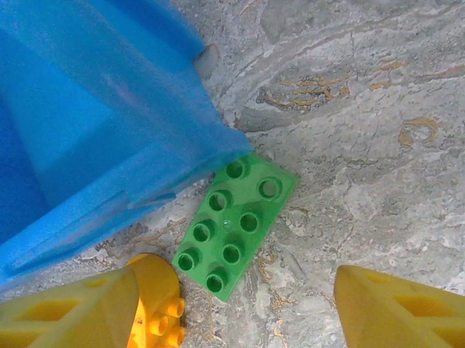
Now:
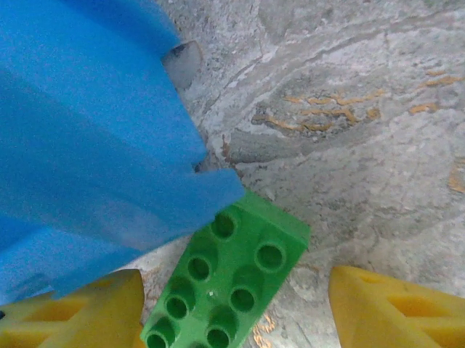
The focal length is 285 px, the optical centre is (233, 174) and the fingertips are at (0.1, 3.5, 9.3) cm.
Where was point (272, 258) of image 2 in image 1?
[270, 192]
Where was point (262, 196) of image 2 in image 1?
[264, 156]
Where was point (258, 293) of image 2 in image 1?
[260, 218]
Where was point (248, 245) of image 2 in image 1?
[253, 183]
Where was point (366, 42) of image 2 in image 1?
[338, 40]
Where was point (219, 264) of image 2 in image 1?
[231, 199]
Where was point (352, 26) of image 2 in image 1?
[327, 29]
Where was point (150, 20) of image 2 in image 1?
[184, 30]
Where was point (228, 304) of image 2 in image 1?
[238, 228]
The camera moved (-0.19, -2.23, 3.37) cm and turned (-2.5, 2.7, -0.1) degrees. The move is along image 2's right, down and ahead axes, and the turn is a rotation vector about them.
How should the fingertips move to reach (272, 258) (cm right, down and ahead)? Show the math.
In image 1: (270, 192)
Lens distortion: small
Without the rotation = (270, 192) rotated by (2.5, -2.7, 0.1) degrees = (256, 180)
Parallax in y = 180 − 258 = -78 px
Pixels from centre = 180 − 174 = 6 px
Depth = (focal length × move down − pixels from centre × move ahead) / parallax = (285 × (-2.23) − 6 × 3.37) / (-78) = (-635.55 − 20.22) / (-78) = -655.77 / (-78) = 8.4 cm
Right of the camera = (x − centre x) × depth / focal length = (272 − 233) × 8.4 / 285 = 1.1 cm
Down from the camera = (y − centre y) × depth / focal length = (258 − 174) × 8.4 / 285 = 2.5 cm
From the fingertips = (right, down, depth) − fingertips = (1.1, 2.5, 8.4) − (0.1, 3.5, 9.3) = (1.0, -1.0, -0.9) cm
Would closing now pinch that exact spot? maybe
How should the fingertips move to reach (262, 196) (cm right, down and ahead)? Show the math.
In image 1: (264, 156)
Lens distortion: small
Without the rotation = (264, 156) rotated by (2.5, -2.7, 0.1) degrees = (251, 144)
Parallax in y = 144 − 196 = -52 px
Pixels from centre = 144 − 174 = -30 px
Depth = (focal length × move down − pixels from centre × move ahead) / parallax = (285 × (-2.23) − (-30) × 3.37) / (-52) = (-635.55 − (-101.1)) / (-52) = -534.45 / (-52) = 10.3 cm
Right of the camera = (x − centre x) × depth / focal length = (262 − 233) × 10.3 / 285 = 1.0 cm
Down from the camera = (y − centre y) × depth / focal length = (196 − 174) × 10.3 / 285 = 0.8 cm
From the fingertips = (right, down, depth) − fingertips = (1.0, 0.8, 10.3) − (0.1, 3.5, 9.3) = (0.9, -2.7, 1.0) cm
Would closing now pinch that exact spot? no
